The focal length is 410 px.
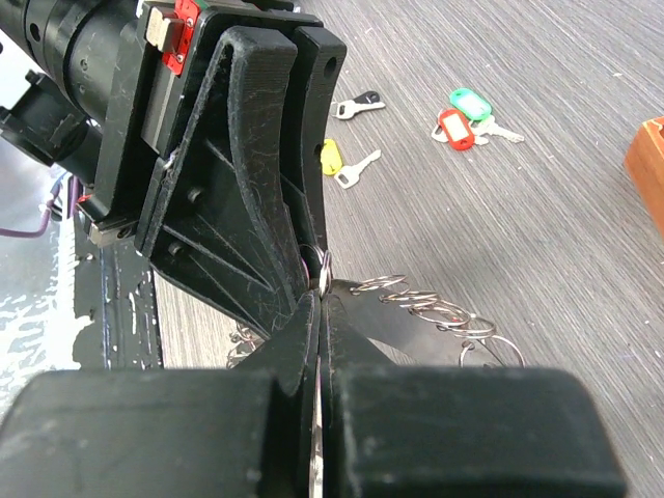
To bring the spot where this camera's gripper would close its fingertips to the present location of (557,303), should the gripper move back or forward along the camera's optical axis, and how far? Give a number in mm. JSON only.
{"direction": "forward", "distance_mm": 149}

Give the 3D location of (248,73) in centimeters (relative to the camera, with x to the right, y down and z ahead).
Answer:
(-2.1, -4.8, 10.8)

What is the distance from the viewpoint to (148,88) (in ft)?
0.40

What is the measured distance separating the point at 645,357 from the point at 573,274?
7.0 centimetres

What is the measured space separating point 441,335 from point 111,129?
13.0 cm

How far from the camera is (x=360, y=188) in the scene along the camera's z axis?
40.0 centimetres

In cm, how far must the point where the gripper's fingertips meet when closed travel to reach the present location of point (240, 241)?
3.7

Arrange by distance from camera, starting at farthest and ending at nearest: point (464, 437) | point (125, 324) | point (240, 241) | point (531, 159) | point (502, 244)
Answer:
1. point (125, 324)
2. point (531, 159)
3. point (502, 244)
4. point (240, 241)
5. point (464, 437)

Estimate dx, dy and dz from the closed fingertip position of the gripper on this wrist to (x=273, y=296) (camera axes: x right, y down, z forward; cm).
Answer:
(-1.8, -0.2, 0.7)

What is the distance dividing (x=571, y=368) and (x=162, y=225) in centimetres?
27.9

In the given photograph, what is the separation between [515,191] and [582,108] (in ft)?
0.33

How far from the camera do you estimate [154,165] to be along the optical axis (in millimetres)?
149

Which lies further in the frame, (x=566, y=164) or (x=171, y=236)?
(x=566, y=164)

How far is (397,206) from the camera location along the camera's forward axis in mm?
378

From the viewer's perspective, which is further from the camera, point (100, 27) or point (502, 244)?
point (502, 244)

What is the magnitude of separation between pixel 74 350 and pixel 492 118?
48.7 cm

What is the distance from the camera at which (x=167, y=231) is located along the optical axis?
155 millimetres

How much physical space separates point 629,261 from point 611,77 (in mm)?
180

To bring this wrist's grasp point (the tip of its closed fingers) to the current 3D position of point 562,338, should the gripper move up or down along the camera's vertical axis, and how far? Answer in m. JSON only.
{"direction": "down", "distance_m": 0.043}

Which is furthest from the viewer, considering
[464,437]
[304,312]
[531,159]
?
[531,159]

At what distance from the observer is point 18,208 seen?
1.935 ft

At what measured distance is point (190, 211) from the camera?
0.15 metres

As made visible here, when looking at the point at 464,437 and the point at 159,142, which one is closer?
the point at 464,437

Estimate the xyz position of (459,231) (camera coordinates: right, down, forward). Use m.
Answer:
(0.113, -0.019, 0.347)

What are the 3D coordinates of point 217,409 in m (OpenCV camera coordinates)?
(-0.009, 0.012, 0.033)

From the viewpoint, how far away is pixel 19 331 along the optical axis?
0.47m

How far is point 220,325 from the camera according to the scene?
38.8cm
